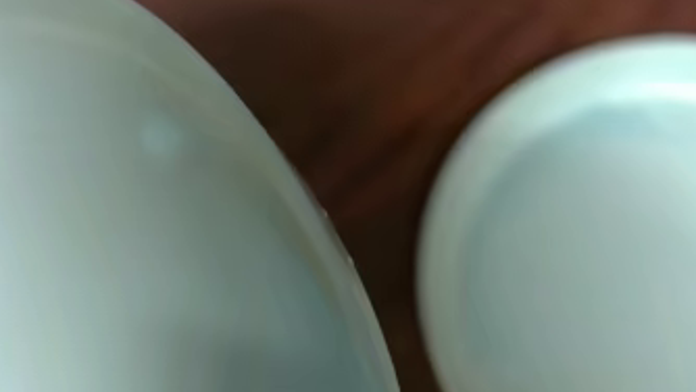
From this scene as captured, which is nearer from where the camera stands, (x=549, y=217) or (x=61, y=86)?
(x=61, y=86)

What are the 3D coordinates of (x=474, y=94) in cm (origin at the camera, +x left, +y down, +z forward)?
(-5.2, -4.1, 28.0)

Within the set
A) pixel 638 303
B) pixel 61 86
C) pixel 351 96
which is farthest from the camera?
pixel 351 96

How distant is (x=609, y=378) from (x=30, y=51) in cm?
19.8

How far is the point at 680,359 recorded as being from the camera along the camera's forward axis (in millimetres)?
225

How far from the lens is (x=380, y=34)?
29.8cm

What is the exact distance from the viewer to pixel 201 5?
0.316 meters

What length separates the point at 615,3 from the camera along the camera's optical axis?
29.0cm

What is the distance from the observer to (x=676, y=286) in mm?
236

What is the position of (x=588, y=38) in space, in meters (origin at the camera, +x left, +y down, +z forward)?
(-0.102, -0.066, 0.285)

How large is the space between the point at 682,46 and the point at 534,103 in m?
0.059

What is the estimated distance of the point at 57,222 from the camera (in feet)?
0.446

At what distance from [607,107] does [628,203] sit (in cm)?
3.9

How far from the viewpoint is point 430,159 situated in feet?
0.888

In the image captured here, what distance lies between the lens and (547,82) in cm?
25.7

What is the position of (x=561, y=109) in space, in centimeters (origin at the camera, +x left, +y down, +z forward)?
(-8.3, -3.3, 26.1)

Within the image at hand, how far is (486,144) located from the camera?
0.255 metres

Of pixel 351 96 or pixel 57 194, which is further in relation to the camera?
pixel 351 96

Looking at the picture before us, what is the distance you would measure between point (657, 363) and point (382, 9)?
0.605 feet

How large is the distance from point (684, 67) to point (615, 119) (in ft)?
0.102

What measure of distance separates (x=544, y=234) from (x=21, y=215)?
0.585 feet

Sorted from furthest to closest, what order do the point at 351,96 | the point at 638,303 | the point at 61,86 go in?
the point at 351,96
the point at 638,303
the point at 61,86
